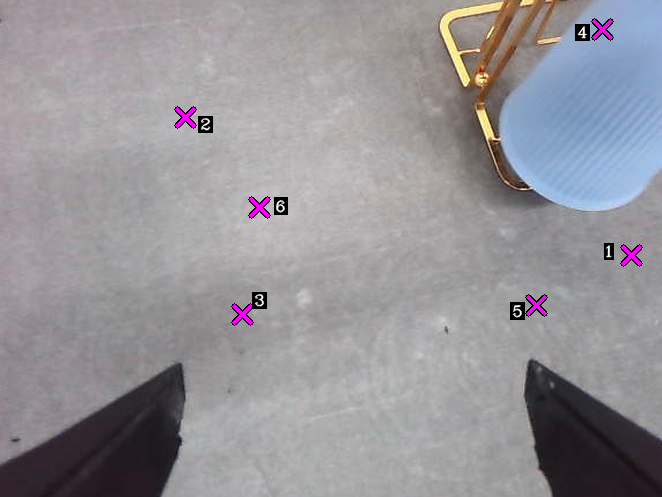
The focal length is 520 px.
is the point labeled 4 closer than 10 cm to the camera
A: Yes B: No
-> B
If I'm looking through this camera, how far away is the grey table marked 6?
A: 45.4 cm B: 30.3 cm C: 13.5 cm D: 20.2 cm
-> B
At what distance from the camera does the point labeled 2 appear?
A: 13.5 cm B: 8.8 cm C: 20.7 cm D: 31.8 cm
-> D
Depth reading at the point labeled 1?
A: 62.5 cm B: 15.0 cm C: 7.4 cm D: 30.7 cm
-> D
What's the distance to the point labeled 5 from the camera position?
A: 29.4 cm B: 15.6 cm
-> A
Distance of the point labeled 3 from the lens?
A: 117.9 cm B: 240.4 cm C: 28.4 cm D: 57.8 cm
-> C
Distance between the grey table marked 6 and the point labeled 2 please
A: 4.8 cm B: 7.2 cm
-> B
